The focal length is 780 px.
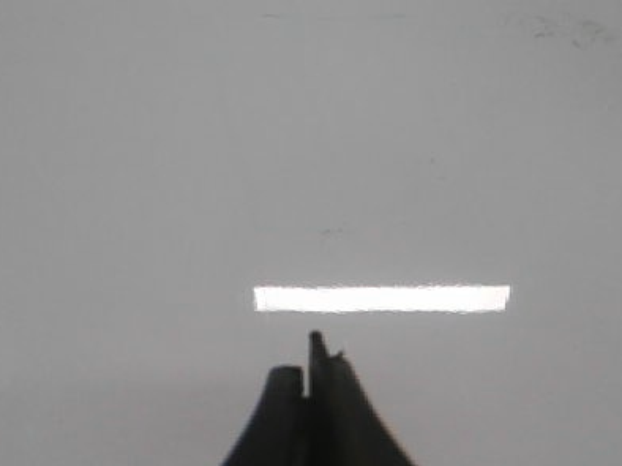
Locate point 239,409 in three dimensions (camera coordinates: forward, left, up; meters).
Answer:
(0.324, 0.030, -0.073)

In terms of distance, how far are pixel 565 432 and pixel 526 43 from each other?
0.547 ft

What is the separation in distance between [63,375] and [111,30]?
15.4 centimetres

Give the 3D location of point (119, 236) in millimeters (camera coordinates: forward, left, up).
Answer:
(338, 83, -1)

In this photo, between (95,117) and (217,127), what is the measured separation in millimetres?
55

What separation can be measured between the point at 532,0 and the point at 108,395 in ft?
0.831

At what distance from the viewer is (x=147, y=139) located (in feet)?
1.129

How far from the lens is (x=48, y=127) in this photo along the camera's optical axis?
346mm

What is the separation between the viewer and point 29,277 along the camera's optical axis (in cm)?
33.5

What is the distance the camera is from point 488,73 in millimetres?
345

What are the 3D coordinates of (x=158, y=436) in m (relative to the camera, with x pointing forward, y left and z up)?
(0.323, 0.063, -0.084)

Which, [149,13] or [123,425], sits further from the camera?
[149,13]

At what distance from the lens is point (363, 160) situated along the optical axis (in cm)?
34.0

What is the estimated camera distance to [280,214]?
13.27 inches

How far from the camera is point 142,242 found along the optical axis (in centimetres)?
33.7

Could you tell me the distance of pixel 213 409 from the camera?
32.4cm

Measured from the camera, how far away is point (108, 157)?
0.343m

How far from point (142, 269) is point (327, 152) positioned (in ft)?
0.311

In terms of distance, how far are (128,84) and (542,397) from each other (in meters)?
0.222
